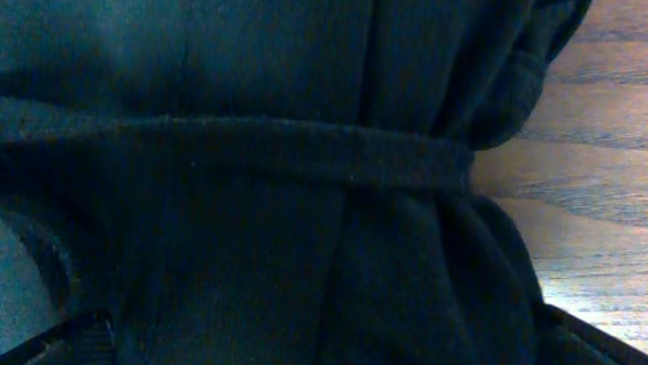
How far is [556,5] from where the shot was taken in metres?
0.09

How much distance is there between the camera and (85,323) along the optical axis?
0.291ft

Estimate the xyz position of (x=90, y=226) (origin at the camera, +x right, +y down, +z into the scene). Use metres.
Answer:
(-0.055, 0.010, 0.099)

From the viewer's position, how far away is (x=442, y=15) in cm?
8.7

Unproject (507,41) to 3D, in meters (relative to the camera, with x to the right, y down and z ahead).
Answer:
(0.038, -0.029, 0.089)

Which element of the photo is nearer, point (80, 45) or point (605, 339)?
point (605, 339)

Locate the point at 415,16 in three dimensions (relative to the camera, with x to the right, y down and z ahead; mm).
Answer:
(18, -33, 86)

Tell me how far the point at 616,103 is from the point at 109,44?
123 mm

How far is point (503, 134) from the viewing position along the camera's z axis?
3.82 inches

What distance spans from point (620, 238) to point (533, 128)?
36 mm

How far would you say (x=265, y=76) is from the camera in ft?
0.30

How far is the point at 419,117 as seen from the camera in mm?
90

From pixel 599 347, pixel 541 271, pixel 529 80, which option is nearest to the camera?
pixel 599 347

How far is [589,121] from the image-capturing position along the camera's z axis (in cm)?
10.6

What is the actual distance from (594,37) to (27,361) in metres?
0.14

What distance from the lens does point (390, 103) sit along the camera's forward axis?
0.09m

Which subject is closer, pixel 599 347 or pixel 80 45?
pixel 599 347

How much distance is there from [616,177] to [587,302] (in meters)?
0.03

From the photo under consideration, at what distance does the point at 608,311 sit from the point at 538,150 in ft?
0.15

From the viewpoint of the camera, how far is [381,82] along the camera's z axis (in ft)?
0.29

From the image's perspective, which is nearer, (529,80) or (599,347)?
(599,347)

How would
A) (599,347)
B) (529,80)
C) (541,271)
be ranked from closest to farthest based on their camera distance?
(599,347) < (529,80) < (541,271)

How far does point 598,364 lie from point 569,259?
0.05 meters
